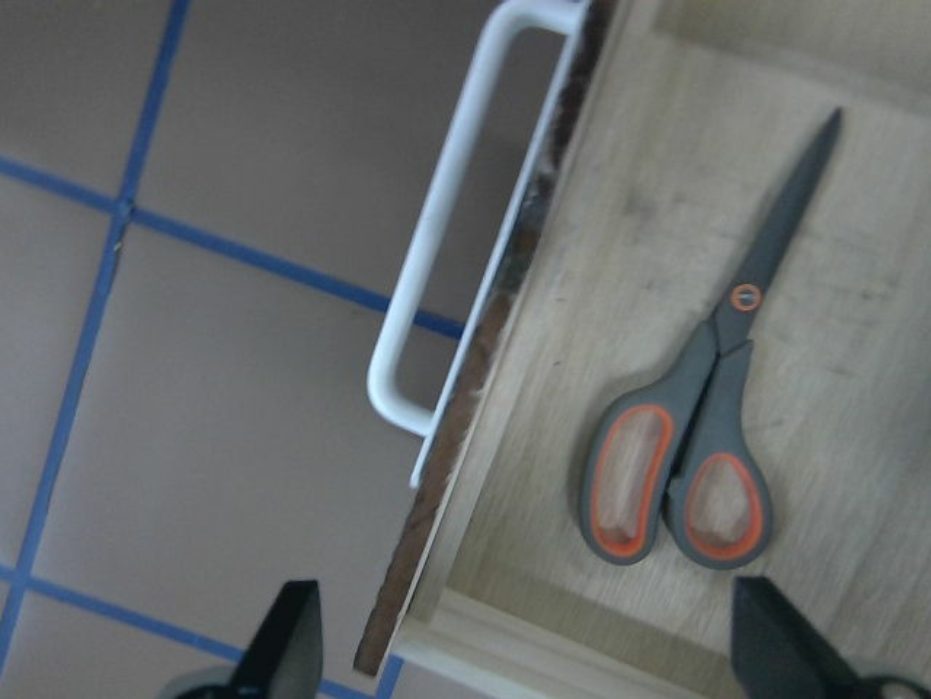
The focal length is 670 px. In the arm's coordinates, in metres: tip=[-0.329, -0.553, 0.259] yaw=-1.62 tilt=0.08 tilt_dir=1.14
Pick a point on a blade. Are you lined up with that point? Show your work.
Blade: at (738, 306)
Where the gripper would land: (519, 452)
Error right in the picture ~ 0.095 m
Error up in the picture ~ 0.067 m
Picture right, in the arm's axes = (cos(yaw), sin(yaw)) = (cos(-1.62), sin(-1.62)) = (-0.049, -0.999)
Picture up, in the arm's axes = (-sin(yaw), cos(yaw)) = (0.999, -0.049)
Move = error right * picture right + error up * picture up = 0.095 * (-0.049, -0.999) + 0.067 * (0.999, -0.049) = (0.062, -0.098) m
Target = tip + move = (-0.329, -0.553) + (0.062, -0.098) = (-0.267, -0.651) m
Length of the move = sqrt(0.062**2 + (-0.098)**2) = 0.116 m
Lined up (within 0.02 m)? 0.116 >= 0.02, so no
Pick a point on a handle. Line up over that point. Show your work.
Handle: at (719, 513)
Where the gripper would land: (519, 452)
Error right in the picture ~ 0.088 m
Error up in the picture ~ -0.025 m
Picture right, in the arm's axes = (cos(yaw), sin(yaw)) = (cos(-1.62), sin(-1.62)) = (-0.049, -0.999)
Picture up, in the arm's axes = (-sin(yaw), cos(yaw)) = (0.999, -0.049)
Move = error right * picture right + error up * picture up = 0.088 * (-0.049, -0.999) + (-0.025) * (0.999, -0.049) = (-0.029, -0.087) m
Target = tip + move = (-0.329, -0.553) + (-0.029, -0.087) = (-0.358, -0.640) m
Length of the move = sqrt((-0.029)**2 + (-0.087)**2) = 0.092 m
Lined up before the move (within 0.02 m)? 0.092 >= 0.02, so no
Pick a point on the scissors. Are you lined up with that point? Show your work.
Scissors: at (671, 437)
Where the gripper would land: (519, 452)
Error right in the picture ~ 0.067 m
Error up in the picture ~ 0.009 m
Picture right, in the arm's axes = (cos(yaw), sin(yaw)) = (cos(-1.62), sin(-1.62)) = (-0.049, -0.999)
Picture up, in the arm's axes = (-sin(yaw), cos(yaw)) = (0.999, -0.049)
Move = error right * picture right + error up * picture up = 0.067 * (-0.049, -0.999) + 0.009 * (0.999, -0.049) = (0.006, -0.067) m
Target = tip + move = (-0.329, -0.553) + (0.006, -0.067) = (-0.323, -0.620) m
Length of the move = sqrt(0.006**2 + (-0.067)**2) = 0.067 m
Lined up (within 0.02 m)? 0.067 >= 0.02, so no
